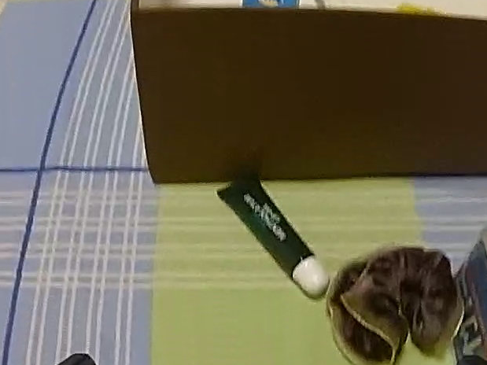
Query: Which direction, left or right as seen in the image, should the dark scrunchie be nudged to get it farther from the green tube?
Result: Right
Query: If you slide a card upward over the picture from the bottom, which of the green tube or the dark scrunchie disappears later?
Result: The green tube
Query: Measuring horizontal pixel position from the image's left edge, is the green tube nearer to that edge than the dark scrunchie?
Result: Yes
